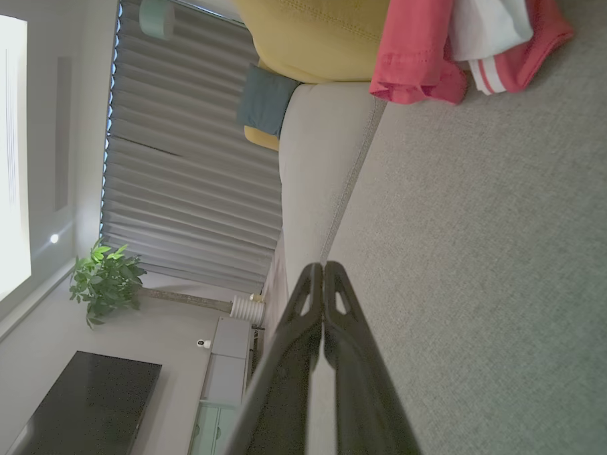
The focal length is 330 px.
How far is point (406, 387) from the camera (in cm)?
21.3
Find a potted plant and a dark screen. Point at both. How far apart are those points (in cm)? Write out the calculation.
Potted plant: at (106, 281), depth ≈ 317.8 cm
Dark screen: at (85, 407), depth ≈ 238.9 cm
Offset in the image plane ≈ 92.6 cm
Depth offset = 317.8 − 238.9 = 78.9 cm
Straight-line distance = √(offset in the image plane² + depth offset²) = √(92.6² + 78.9²) = 121.7 cm
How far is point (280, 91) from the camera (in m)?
2.563
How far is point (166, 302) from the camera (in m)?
3.725
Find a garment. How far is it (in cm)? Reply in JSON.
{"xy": [427, 39], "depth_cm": 17.5}
